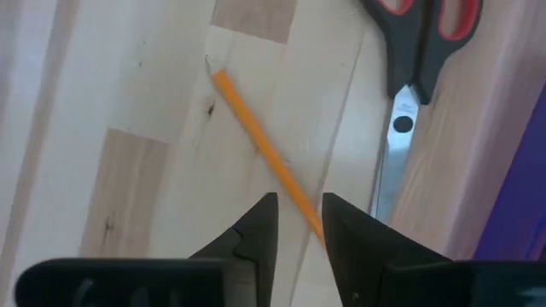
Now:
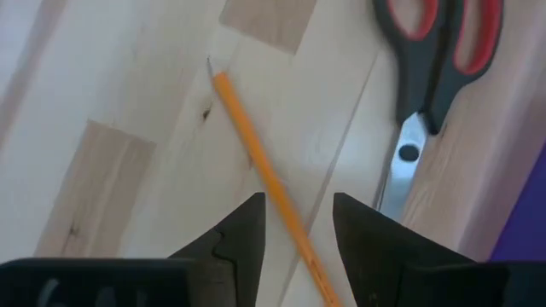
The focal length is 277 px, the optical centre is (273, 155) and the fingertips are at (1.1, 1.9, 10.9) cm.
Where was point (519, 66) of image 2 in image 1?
[508, 25]
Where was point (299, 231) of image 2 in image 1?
[307, 208]
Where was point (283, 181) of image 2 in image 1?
[288, 164]
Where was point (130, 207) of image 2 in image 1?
[154, 203]
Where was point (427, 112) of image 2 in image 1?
[417, 84]
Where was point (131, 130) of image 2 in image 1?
[146, 134]
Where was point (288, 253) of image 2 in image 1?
[300, 229]
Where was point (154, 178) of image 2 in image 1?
[172, 175]
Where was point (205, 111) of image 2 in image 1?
[209, 108]
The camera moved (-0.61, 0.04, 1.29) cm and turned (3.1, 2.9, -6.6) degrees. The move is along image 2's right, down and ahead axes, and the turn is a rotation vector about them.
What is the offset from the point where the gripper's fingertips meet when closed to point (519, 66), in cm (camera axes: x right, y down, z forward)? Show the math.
Match in image 1: (508, 25)
Lens distortion: small
Corrected for the turn = (508, 25) rotated by (-3.1, -2.9, 6.6) degrees = (492, 73)
Shift in x = 492 - 519 = -27 px
Pixels from centre = 492 - 273 = 219 px
Depth = (focal length * move right - pixels from centre * move ahead) / shift = (277 * (-0.61) - 219 * 1.29) / (-27) = (-168.97 - 282.51) / (-27) = -451.48 / (-27) = 16.7 cm
Right of the camera: about 15.0 cm
Down from the camera: about -5.4 cm
From the fingertips = (right, down, depth) - fingertips = (15.0, -5.4, 16.7) - (1.1, 1.9, 10.9) = (13.9, -7.3, 5.8) cm
If I closed now, would that point be between the fingertips? no
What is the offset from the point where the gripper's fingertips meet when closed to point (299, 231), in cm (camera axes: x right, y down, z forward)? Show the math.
Match in image 1: (307, 208)
Lens distortion: small
Corrected for the turn = (307, 208) rotated by (-3.1, -2.9, 6.6) degrees = (286, 226)
Shift in x = 286 - 299 = -13 px
Pixels from centre = 286 - 273 = 13 px
Depth = (focal length * move right - pixels from centre * move ahead) / shift = (277 * (-0.61) - 13 * 1.29) / (-13) = (-168.97 - 16.77) / (-13) = -185.74 / (-13) = 14.3 cm
Right of the camera = (x - centre x) * depth / focal length = (299 - 273) * 14.3 / 277 = 1.3 cm
Down from the camera = (y - centre y) * depth / focal length = (231 - 155) * 14.3 / 277 = 3.9 cm
From the fingertips = (right, down, depth) - fingertips = (1.3, 3.9, 14.3) - (1.1, 1.9, 10.9) = (0.2, 2.0, 3.4) cm
If I closed now, would that point be between the fingertips? no
